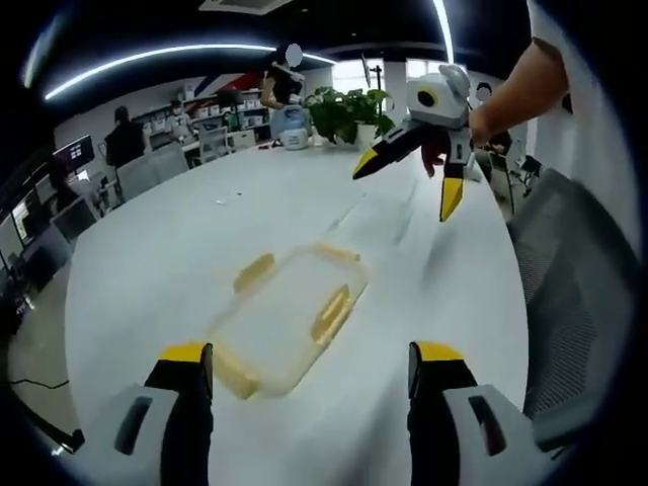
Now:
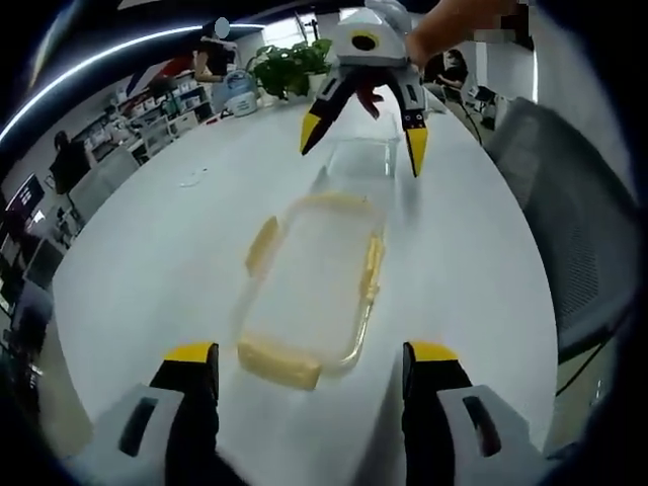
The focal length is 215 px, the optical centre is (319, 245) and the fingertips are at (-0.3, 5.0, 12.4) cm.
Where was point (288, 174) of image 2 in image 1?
[308, 217]
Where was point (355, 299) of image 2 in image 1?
[307, 340]
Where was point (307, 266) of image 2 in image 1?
[283, 302]
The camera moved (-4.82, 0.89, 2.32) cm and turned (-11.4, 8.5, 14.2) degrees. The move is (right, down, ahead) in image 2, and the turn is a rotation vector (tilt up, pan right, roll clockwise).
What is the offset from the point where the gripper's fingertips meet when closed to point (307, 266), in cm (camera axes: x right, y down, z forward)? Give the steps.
Match in image 1: (283, 302)
Lens distortion: small
Corrected for the turn = (283, 302) rotated by (11.4, -8.5, -14.2) degrees = (261, 270)
Parallax in x = 261 - 307 = -46 px
Pixels from centre = 261 - 319 = -58 px
Depth = (focal length × move right - pixels from centre × move ahead) / parallax = (215 × (-4.82) - (-58) × 2.32) / (-46) = (-1036.3 - (-134.56)) / (-46) = -901.74 / (-46) = 19.6 cm
Right of the camera = (x - centre x) × depth / focal length = (307 - 319) × 19.6 / 215 = -1.1 cm
Down from the camera = (y - centre y) × depth / focal length = (266 - 245) × 19.6 / 215 = 1.9 cm
From the fingertips = (right, down, depth) - fingertips = (-1.1, 1.9, 19.6) - (-0.3, 5.0, 12.4) = (-0.8, -3.1, 7.2) cm
Would closing now pinch that exact spot? no
